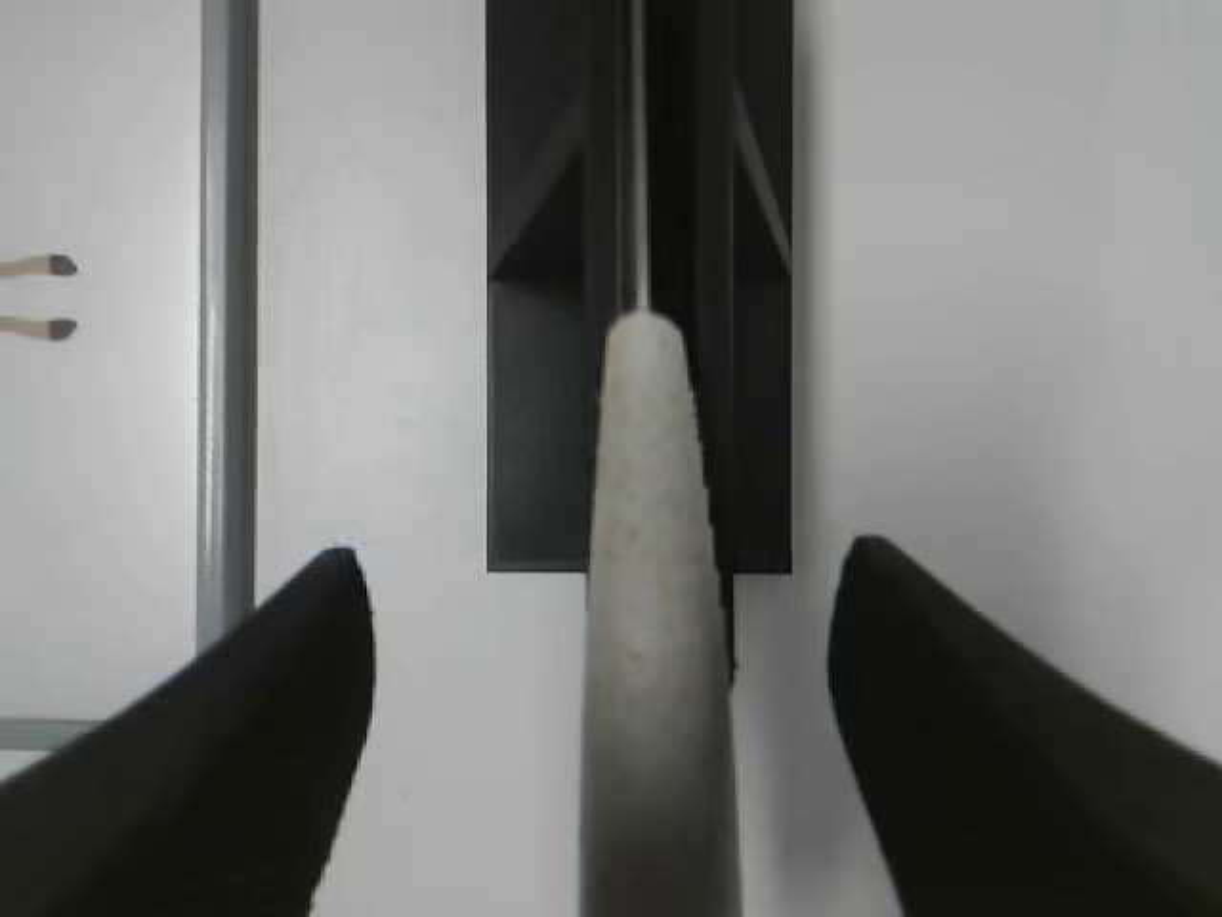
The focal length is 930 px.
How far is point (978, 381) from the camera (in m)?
0.239
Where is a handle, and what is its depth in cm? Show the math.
Pixel: (659, 669)
Opposite edges: (587, 613), (724, 613)
Span in the image = 724 - 587 = 137 px
Actual span ≈ 1.6 cm
Depth = focal length × actual span / span in the image = 930 × 1.6 / 137 = 10.9 cm
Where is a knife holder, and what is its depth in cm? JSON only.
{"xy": [545, 423], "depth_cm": 23.6}
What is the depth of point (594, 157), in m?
0.116
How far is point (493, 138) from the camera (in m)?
0.235
